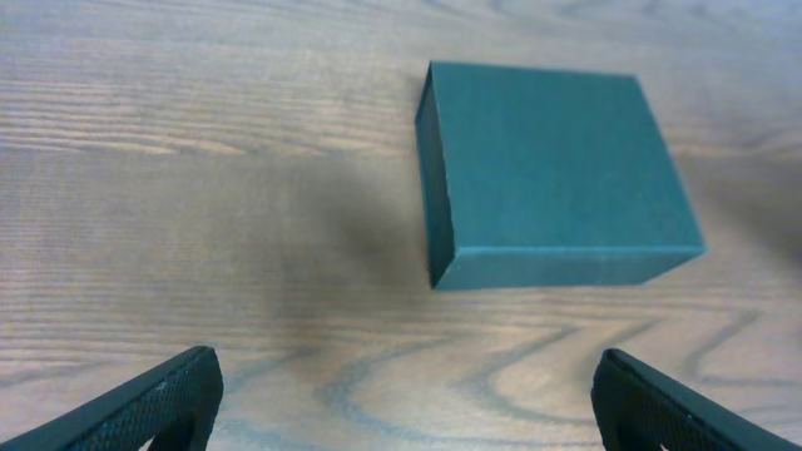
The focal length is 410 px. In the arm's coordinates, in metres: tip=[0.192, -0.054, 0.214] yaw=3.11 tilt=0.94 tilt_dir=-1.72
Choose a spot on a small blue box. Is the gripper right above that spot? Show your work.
Small blue box: at (555, 202)
Spot straight below the gripper: (350, 411)
Error right in the picture ≈ 0.139 m
Error up in the picture ≈ 0.143 m
Picture right, in the arm's axes = (cos(yaw), sin(yaw)) = (cos(3.11), sin(3.11)) = (-1.000, 0.032)
Picture up, in the arm's axes = (-sin(yaw), cos(yaw)) = (-0.032, -1.000)
Move = error right × picture right + error up × picture up = 0.139 × (-1.000, 0.032) + 0.143 × (-0.032, -1.000) = (-0.144, -0.139) m
New position = tip + move = (0.192, -0.054) + (-0.144, -0.139) = (0.048, -0.193) m
Distance to move = √((-0.144)² + (-0.139)²) = 0.200 m
Lined up (within 0.02 m)? 0.200 ≥ 0.02, so no
